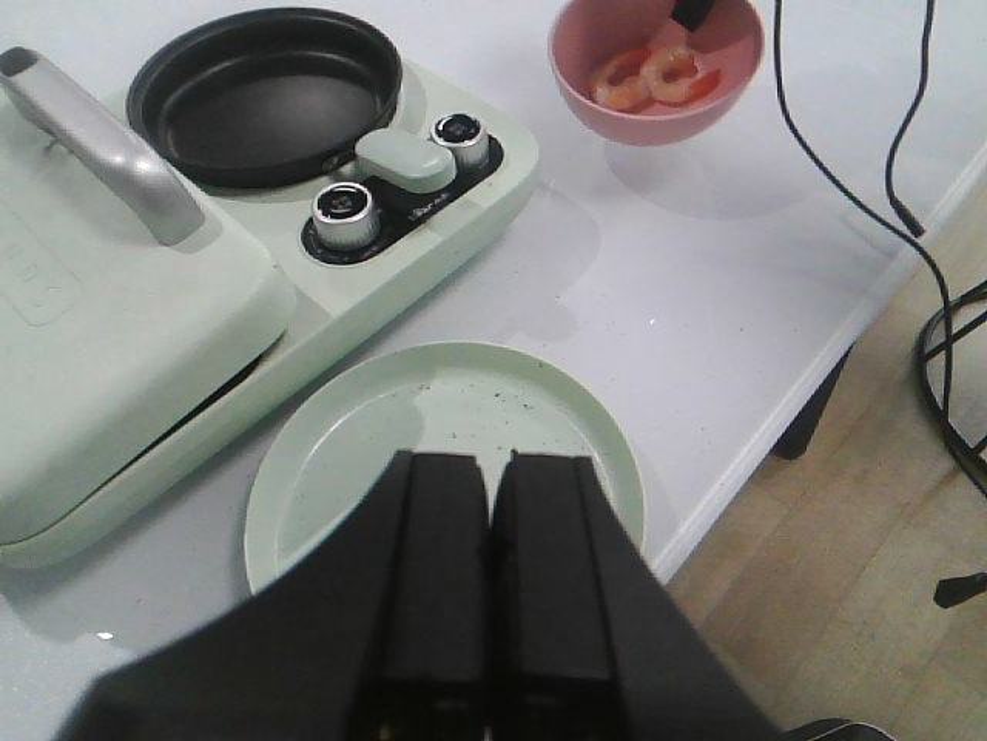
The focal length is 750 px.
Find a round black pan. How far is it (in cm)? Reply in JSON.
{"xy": [262, 99], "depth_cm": 49.5}
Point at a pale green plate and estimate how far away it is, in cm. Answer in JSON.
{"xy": [478, 400], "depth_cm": 40.6}
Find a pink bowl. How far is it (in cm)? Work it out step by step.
Position in the image: (594, 30)
Endpoints: (554, 72), (754, 72)
Size in the image = 754 - 554 = 200 px
Physical size: about 12.2 cm
Distance = focal length * physical size / size in the image = 750 * 12.2 / 200 = 45.8 cm
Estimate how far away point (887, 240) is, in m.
0.47
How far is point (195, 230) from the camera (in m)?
0.34
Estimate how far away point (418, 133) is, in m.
0.46
